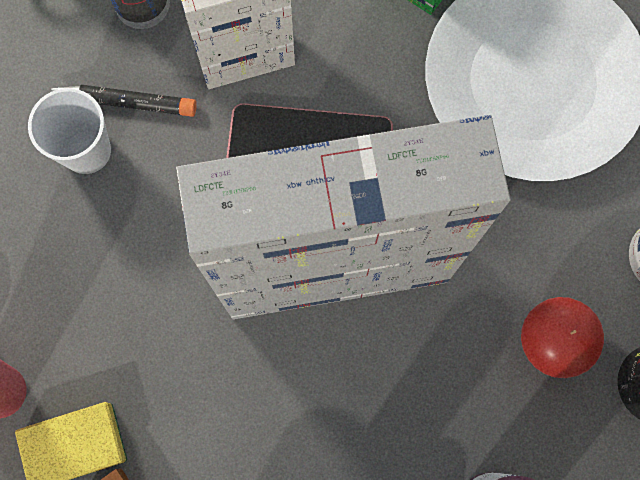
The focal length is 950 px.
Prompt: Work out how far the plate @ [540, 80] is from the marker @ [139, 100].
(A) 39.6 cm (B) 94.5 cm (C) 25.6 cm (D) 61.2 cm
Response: A

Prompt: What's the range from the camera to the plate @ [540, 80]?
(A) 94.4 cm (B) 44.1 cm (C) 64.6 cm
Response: A

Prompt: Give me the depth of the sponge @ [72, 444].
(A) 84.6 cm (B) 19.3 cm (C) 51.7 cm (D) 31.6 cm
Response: A

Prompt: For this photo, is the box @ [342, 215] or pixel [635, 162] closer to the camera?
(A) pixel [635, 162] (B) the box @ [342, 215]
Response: B

